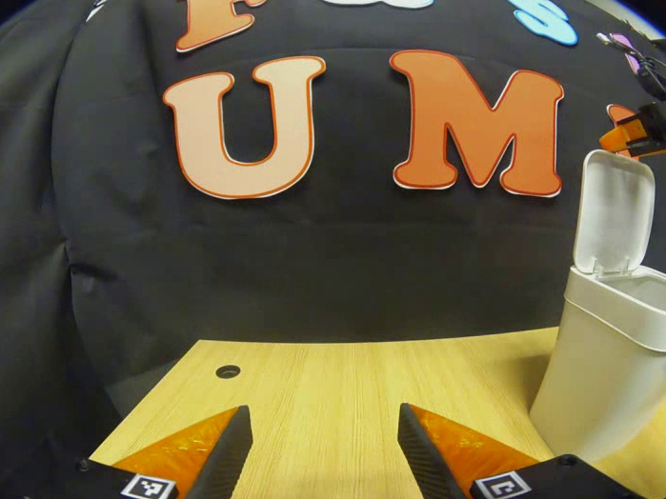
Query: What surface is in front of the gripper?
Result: A light wooden tabletop
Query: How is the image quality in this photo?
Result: The photo is reasonably clear and evenly lit, with wide-angle distortion toward the edges.
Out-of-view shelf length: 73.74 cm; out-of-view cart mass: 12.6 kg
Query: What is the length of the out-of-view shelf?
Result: 73.74 cm
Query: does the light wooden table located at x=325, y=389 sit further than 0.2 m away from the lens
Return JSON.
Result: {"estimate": true}
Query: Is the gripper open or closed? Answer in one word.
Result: Open
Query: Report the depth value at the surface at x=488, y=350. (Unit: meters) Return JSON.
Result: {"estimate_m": 0.56}
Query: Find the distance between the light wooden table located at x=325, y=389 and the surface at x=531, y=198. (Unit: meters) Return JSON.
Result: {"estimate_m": 0.56}
